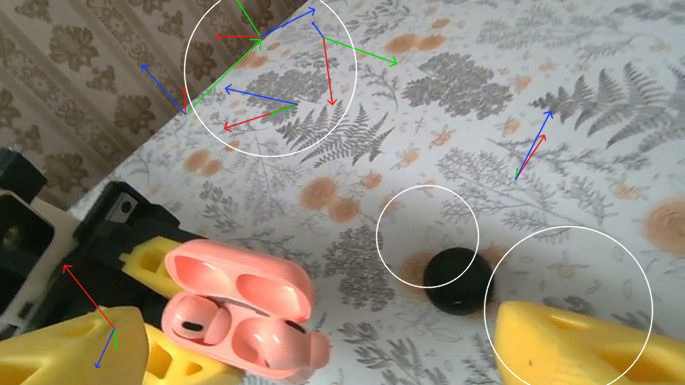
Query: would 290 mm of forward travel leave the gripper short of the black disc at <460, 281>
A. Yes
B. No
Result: B. No
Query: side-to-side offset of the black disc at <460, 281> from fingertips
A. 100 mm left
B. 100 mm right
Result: B. 100 mm right
